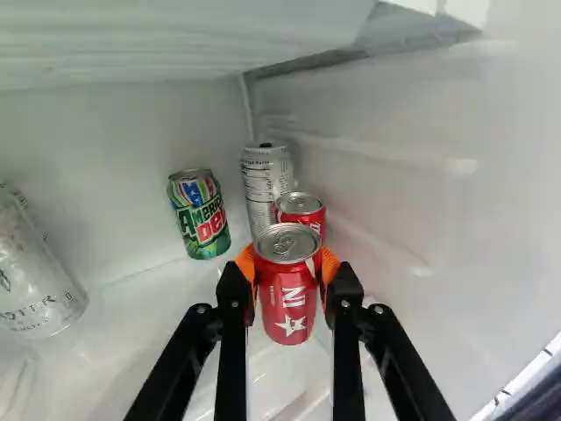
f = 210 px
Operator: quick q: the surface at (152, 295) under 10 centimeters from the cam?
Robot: No.
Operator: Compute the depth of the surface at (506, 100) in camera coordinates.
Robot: 10.3 centimeters.
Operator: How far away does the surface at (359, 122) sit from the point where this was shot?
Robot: 17.6 centimeters.
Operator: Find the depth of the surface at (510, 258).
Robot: 12.3 centimeters.
